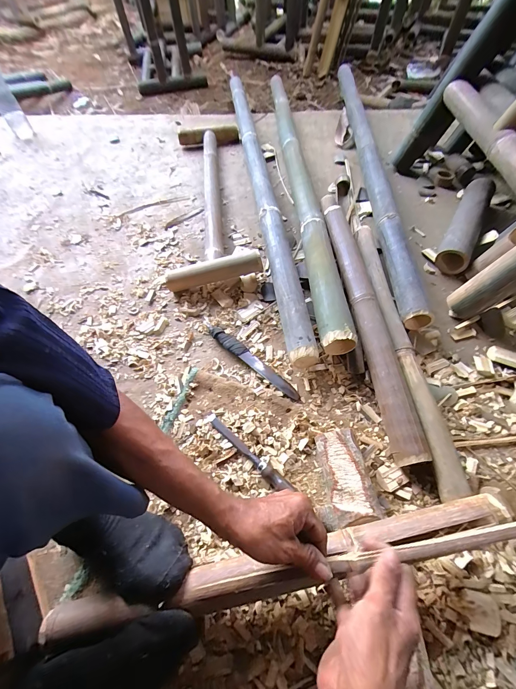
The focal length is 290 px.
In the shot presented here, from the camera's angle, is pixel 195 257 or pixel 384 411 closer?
pixel 384 411

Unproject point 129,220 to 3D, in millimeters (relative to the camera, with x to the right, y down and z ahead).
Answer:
(-409, -394, 913)

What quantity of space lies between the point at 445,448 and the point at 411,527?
0.535 ft

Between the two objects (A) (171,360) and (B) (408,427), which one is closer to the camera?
(B) (408,427)

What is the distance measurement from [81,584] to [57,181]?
1.213m

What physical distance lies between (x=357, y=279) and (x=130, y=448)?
564 millimetres

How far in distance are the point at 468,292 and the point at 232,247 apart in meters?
0.596

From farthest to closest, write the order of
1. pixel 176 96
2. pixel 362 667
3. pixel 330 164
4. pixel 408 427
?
1. pixel 176 96
2. pixel 330 164
3. pixel 408 427
4. pixel 362 667

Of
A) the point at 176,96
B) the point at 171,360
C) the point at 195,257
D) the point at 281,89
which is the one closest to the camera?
the point at 171,360

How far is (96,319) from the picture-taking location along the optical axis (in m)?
0.721

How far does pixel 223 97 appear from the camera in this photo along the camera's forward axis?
1.658 metres

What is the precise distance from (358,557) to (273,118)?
4.928 ft

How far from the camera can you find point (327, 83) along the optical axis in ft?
5.689

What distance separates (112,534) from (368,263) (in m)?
0.733

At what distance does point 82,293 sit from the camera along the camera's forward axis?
76.2 centimetres

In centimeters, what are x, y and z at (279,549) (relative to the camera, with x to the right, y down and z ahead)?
(2.3, 22.4, 31.4)

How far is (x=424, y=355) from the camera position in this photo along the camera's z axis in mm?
618

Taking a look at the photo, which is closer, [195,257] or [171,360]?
[171,360]

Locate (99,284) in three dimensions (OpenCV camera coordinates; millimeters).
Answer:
(-427, -162, 774)

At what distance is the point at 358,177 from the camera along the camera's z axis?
3.091ft

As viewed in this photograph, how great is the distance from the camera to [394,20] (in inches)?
73.54

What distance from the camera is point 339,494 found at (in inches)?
17.63

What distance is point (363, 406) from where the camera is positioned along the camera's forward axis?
572 millimetres
